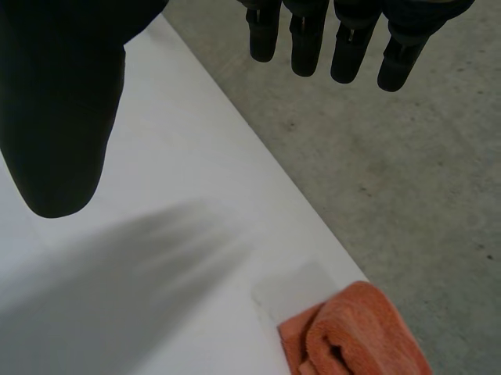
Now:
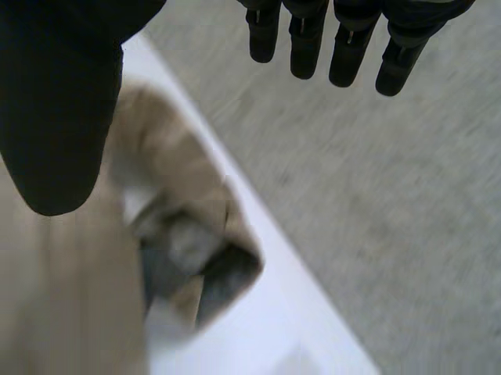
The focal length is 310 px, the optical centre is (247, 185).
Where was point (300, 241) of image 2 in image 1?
[305, 183]
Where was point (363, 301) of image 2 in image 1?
[364, 232]
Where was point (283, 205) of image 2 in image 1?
[289, 150]
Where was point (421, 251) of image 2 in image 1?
[416, 183]
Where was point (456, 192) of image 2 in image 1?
[447, 127]
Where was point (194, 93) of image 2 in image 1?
[200, 48]
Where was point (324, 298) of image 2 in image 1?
[329, 232]
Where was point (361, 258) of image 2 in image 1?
[362, 194]
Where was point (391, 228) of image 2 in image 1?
[388, 164]
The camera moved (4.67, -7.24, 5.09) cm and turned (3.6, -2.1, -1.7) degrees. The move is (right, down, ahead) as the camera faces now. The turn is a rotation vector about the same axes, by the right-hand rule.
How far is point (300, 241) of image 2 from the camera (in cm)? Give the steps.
Match in image 1: (305, 183)
Lens distortion: small
Corrected for the turn = (305, 183) rotated by (-3.6, 2.1, 1.7) degrees = (317, 204)
Disparity in y = 204 - 241 = -37 px
Pixels from centre = 204 - 185 = 19 px
Depth = (focal length * move down - pixels from centre * move ahead) / disparity = (310 * (-7.24) - 19 * 5.09) / (-37) = (-2244.4 - 96.71) / (-37) = -2341.11 / (-37) = 63.3 cm
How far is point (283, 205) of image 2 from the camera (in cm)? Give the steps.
Match in image 1: (289, 150)
Lens distortion: small
Corrected for the turn = (289, 150) rotated by (-3.6, 2.1, 1.7) degrees = (301, 171)
Disparity in y = 171 - 205 = -34 px
Pixels from centre = 171 - 185 = -14 px
Depth = (focal length * move down - pixels from centre * move ahead) / disparity = (310 * (-7.24) - (-14) * 5.09) / (-34) = (-2244.4 - (-71.26)) / (-34) = -2173.14 / (-34) = 63.9 cm
